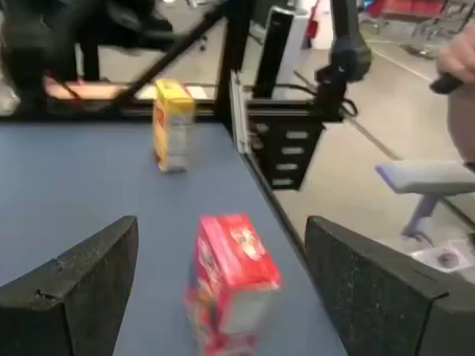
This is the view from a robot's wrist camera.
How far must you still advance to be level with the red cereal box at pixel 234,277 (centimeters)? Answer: 10.3
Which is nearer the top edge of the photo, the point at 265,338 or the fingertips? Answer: the fingertips
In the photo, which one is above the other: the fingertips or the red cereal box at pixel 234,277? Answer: the fingertips
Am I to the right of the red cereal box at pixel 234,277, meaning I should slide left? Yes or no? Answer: no
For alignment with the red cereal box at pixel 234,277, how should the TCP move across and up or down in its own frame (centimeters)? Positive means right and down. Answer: (2.0, 9.7)
